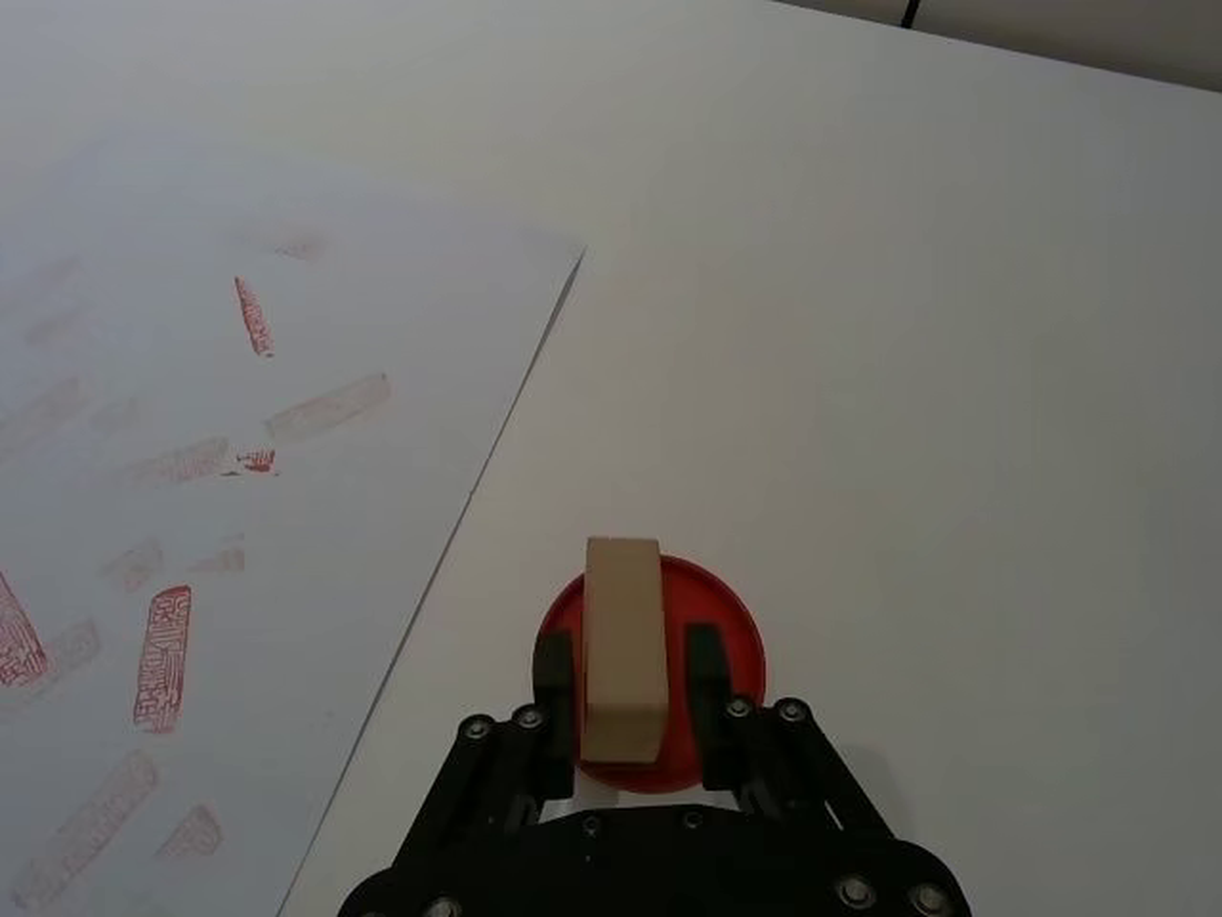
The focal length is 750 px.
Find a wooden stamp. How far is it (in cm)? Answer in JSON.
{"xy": [623, 650], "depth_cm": 16.2}
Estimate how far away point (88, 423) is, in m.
0.248
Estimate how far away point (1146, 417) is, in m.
0.243
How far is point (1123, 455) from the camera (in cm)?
23.9
